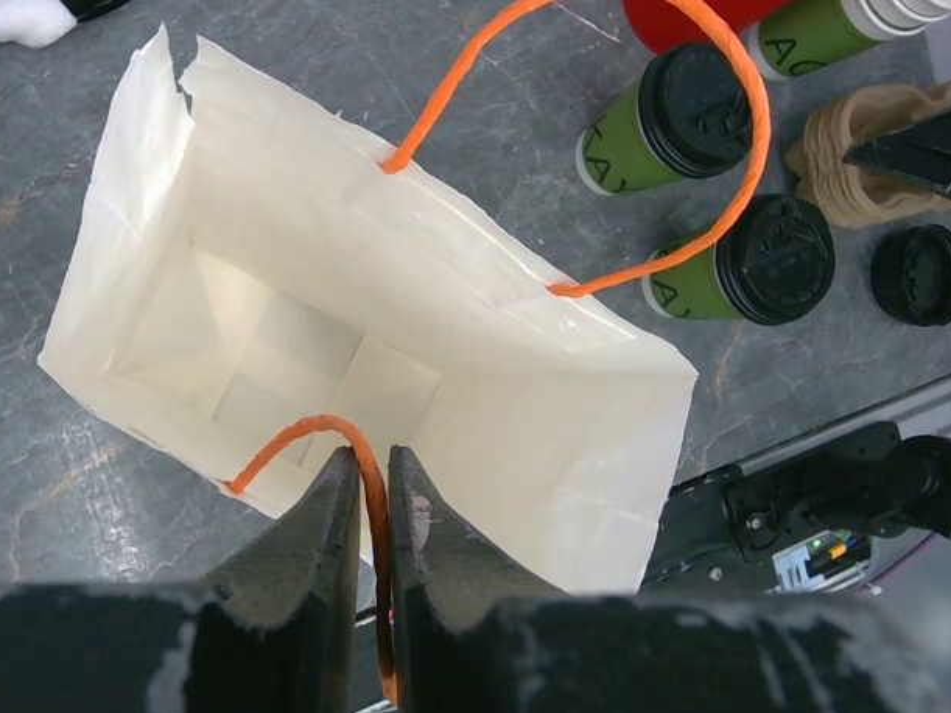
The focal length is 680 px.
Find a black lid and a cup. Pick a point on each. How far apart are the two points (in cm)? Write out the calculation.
Black lid: pixel (917, 268), depth: about 61.4 cm
Cup: pixel (670, 133), depth: about 43.0 cm
Offset in the image plane: about 31.4 cm
Depth offset = 61.4 - 43.0 = 18.4 cm
Straight-line distance = sqrt(offset in the image plane^2 + depth offset^2) = sqrt(31.4^2 + 18.4^2) = 36.4 cm
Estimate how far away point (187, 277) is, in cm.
45.9
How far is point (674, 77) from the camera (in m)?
0.429
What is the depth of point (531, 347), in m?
0.300
